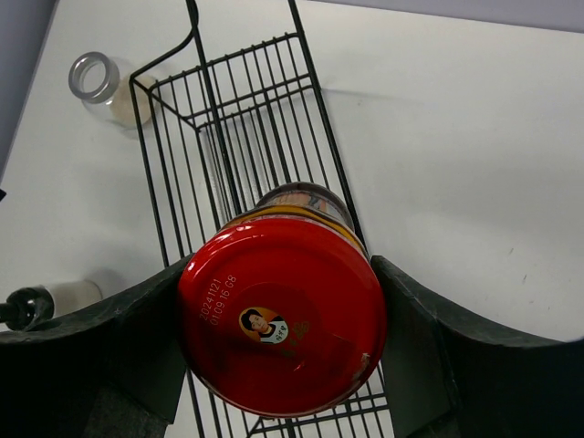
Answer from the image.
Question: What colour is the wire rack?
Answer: Black

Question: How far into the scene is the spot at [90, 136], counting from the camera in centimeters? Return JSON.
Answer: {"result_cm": 58.9}

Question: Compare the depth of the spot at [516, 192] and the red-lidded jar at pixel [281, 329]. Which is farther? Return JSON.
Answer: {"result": "spot at [516, 192]"}

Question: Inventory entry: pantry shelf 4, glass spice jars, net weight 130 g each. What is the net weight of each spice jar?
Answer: Each spice jar has a net weight of 130 g.

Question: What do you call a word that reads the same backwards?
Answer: A palindrome

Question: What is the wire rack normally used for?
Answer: It is used for holding and organising items such as jars and bottles.

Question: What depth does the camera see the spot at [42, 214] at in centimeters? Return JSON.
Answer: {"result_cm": 59.2}

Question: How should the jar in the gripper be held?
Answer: Firmly and upright, without squeezing too hard

